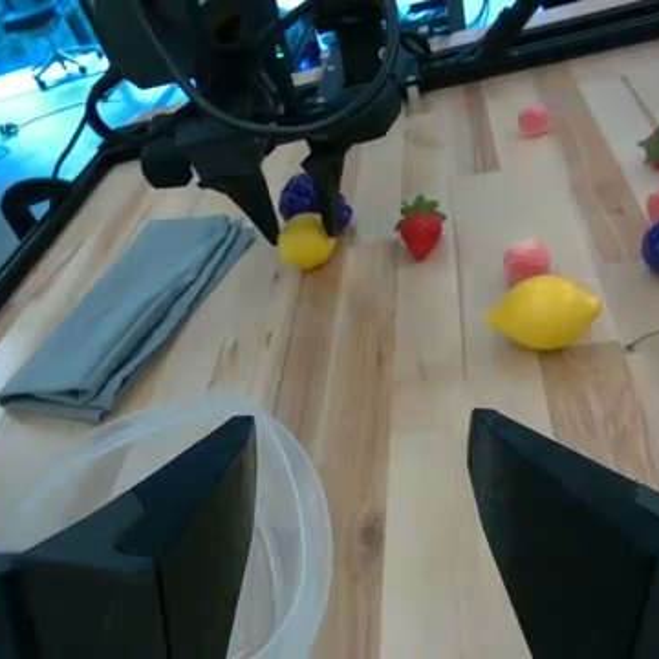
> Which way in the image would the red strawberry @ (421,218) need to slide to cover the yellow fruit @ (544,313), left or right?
right
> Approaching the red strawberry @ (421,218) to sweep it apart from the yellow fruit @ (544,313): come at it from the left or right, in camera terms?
right
